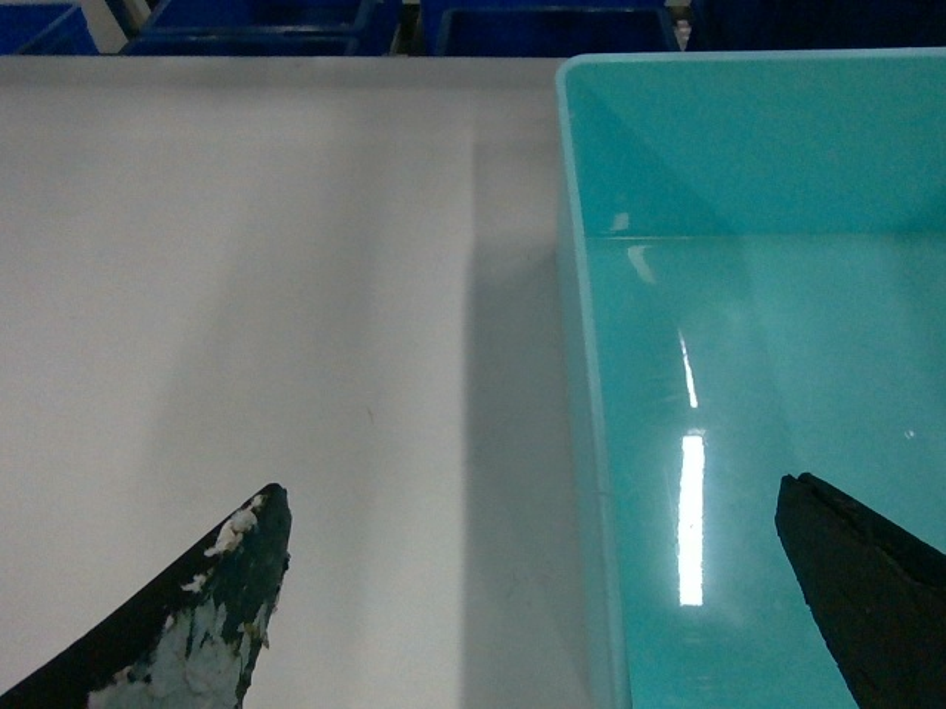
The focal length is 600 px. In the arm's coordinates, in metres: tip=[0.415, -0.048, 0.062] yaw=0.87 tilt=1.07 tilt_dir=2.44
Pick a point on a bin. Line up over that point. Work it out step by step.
Bin: at (691, 489)
Spot straight below the gripper: (520, 619)
Gap right in the image ≈ 0.074 m
Gap up in the image ≈ 0.048 m
Image right, in the arm's axes = (cos(yaw), sin(yaw)) = (cos(0.87), sin(0.87)) = (0.645, 0.764)
Image up, in the arm's axes = (-sin(yaw), cos(yaw)) = (-0.764, 0.645)
Move = gap right × image right + gap up × image up = 0.074 × (0.645, 0.764) + 0.048 × (-0.764, 0.645) = (0.011, 0.087) m
New position = tip + move = (0.415, -0.048) + (0.011, 0.087) = (0.426, 0.039) m
Distance to move = √(0.011² + 0.087²) = 0.088 m
Lined up already (within 0.02 m)? 0.088 ≥ 0.02, so no
